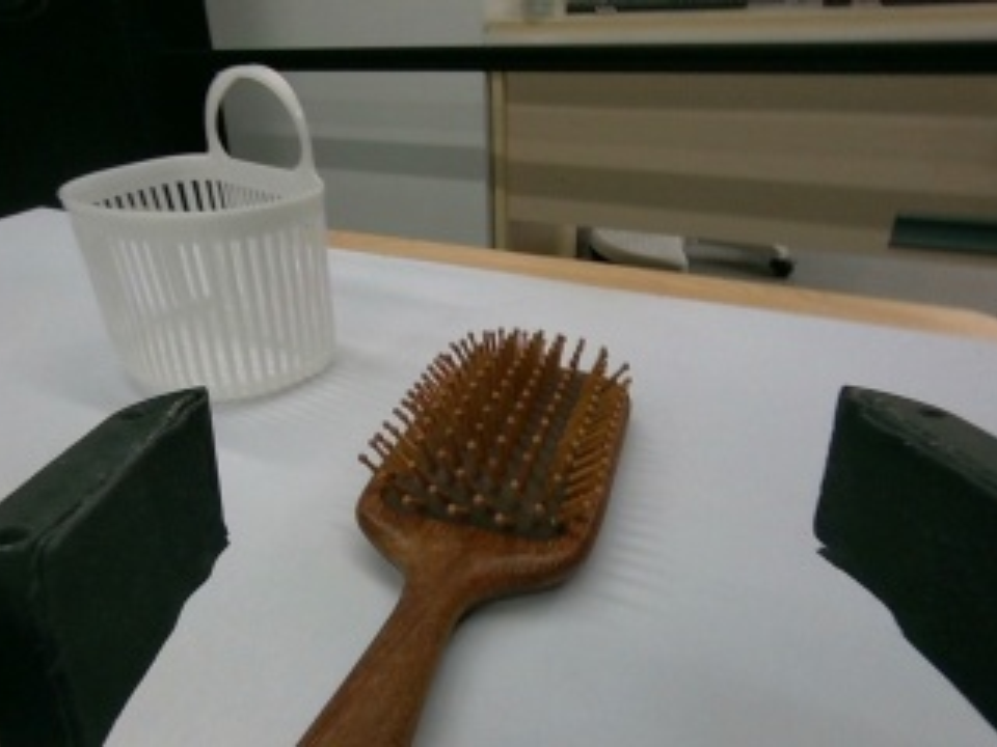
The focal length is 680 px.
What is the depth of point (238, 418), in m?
0.31
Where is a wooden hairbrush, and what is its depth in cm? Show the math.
Position in the image: (481, 505)
Edge pixels: (359, 521), (567, 573)
Apparent size = sqrt((567 - 359)^2 + (573 - 521)^2) = 214 px
True size: about 7.1 cm
Distance = focal length * true size / apparent size = 680 * 7.1 / 214 = 22.6 cm
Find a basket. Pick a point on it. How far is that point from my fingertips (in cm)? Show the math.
Where the fingertips would meet: pixel (513, 412), depth: about 11.2 cm
Basket: pixel (200, 234), depth: about 27.9 cm
Forward = object depth - fingertip depth = 27.9 - 11.2 = 16.7 cm
Right of the fingertips: about -11.6 cm
Down from the fingertips: about -6.3 cm
Distance = sqrt(forward^2 + right^2 + down^2) = sqrt(16.7^2 + (-11.6)^2 + (-6.3)^2) = 21.3 cm
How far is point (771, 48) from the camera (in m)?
0.94
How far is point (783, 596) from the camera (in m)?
0.21
